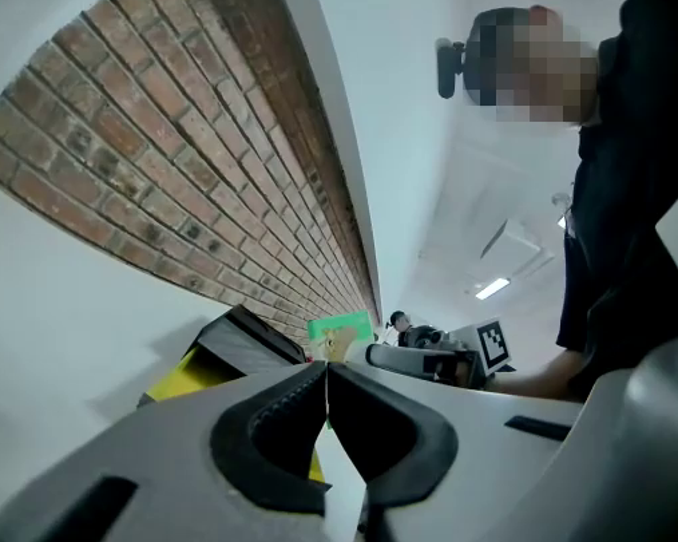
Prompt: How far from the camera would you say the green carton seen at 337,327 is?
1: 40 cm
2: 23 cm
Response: 2

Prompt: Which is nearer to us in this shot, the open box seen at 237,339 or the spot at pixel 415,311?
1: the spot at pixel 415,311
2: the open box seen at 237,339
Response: 2

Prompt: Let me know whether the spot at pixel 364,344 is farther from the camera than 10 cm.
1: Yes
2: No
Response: 1

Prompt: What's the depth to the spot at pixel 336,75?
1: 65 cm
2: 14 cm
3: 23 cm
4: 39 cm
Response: 4

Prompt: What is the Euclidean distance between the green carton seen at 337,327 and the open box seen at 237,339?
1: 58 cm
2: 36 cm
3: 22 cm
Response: 3

